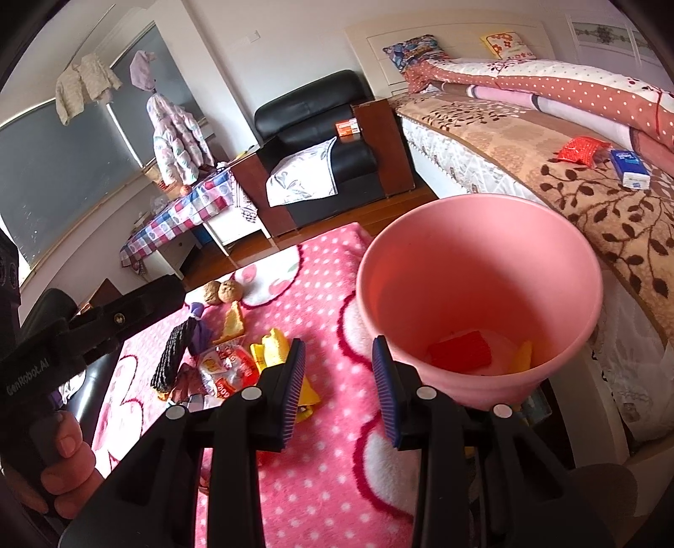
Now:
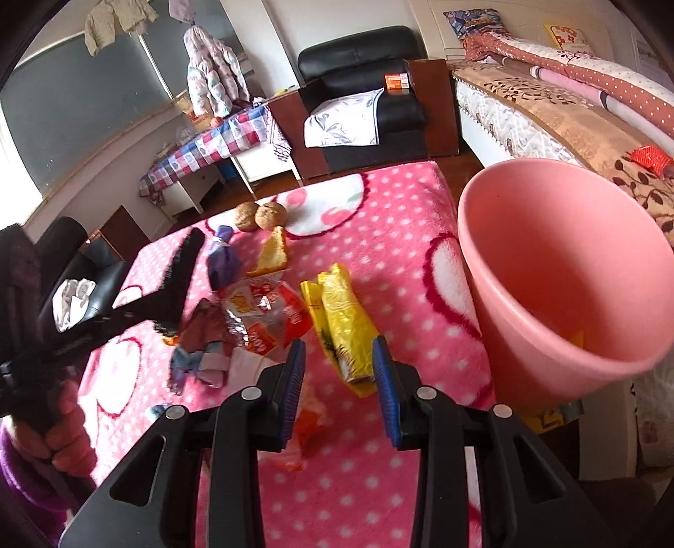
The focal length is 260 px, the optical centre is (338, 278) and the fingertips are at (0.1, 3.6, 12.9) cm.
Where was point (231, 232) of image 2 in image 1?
[202, 307]
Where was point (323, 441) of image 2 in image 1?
[288, 467]
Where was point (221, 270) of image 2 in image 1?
[196, 340]
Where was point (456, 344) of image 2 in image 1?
[358, 379]
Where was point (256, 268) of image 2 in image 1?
[221, 336]
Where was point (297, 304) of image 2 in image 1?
[248, 361]
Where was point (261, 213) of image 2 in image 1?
[222, 291]
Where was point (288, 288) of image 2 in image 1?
[242, 350]
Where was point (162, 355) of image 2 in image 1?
[160, 409]
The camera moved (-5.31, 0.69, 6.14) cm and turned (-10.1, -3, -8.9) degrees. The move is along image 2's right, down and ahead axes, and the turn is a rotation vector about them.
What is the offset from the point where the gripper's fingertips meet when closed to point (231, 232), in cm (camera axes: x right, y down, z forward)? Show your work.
In image 1: (202, 307)
Lens distortion: too large to triangulate
Depth by eye ≈ 28.8 cm
Right of the camera ≈ -12.6 cm
Down from the camera ≈ -5.4 cm
From the fingertips = (right, down, depth) - fingertips = (-12.6, -5.4, 28.8) - (0.1, 3.6, 12.9) = (-12.7, -9.0, 15.9) cm
Between the fingers? no
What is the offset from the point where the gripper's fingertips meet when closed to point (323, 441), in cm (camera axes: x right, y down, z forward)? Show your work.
In image 1: (288, 467)
Lens distortion: too large to triangulate
Depth by eye ≈ 13.2 cm
Right of the camera ≈ -0.9 cm
Down from the camera ≈ 9.7 cm
From the fingertips = (right, down, depth) - fingertips = (-0.9, 9.7, 13.2) - (0.1, 3.6, 12.9) = (-1.0, 6.1, 0.3) cm
Between the fingers? no
